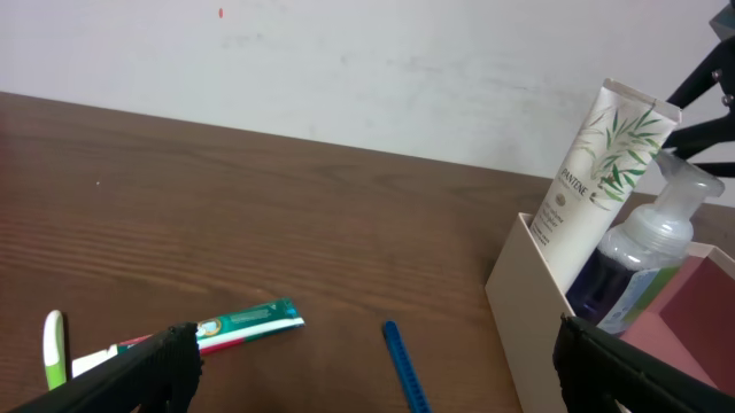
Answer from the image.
When you look at this photo, can you tell me which of the two, the surface at (x=110, y=242) or the surface at (x=304, y=137), is positioned farther away from the camera that took it?
Options: the surface at (x=110, y=242) | the surface at (x=304, y=137)
Answer:
the surface at (x=304, y=137)
I'd like the distance from the camera to the surface at (x=664, y=328).
Options: 0.613 meters | 0.365 meters | 1.030 meters
Answer:
0.365 meters
How far apart are the surface at (x=304, y=137) and the surface at (x=682, y=23) in real space, point to point?
Options: 0.566 meters | 0.892 meters
Answer:
0.566 meters
How far is the surface at (x=86, y=161) located from the surface at (x=664, y=328)?
Options: 1.346 meters | 0.156 meters | 0.320 meters | 0.657 meters
Answer:
0.657 meters
Report the point-to-point distance between the surface at (x=192, y=386) and the surface at (x=322, y=384).
Options: 0.089 meters | 0.180 meters | 0.735 meters | 0.364 meters
Answer:
0.180 meters
Need to know if the surface at (x=192, y=386) is further from the camera than the surface at (x=86, y=161).
Options: Yes | No
Answer:
No
